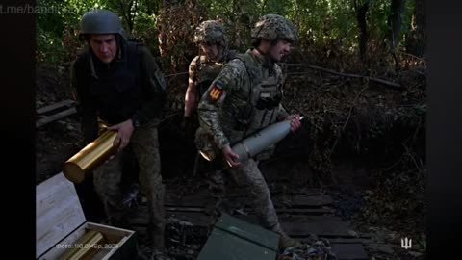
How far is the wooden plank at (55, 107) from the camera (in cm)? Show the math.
Endpoints: (36, 112), (74, 101)
Actual size: about 28.2 cm
Size in the image = sqrt((74 - 36)^2 + (112 - 101)^2) = 40 px
Focal length: about 520 px
Depth = focal length * actual size / size in the image = 520 * 28.2 / 40 = 366.6 cm
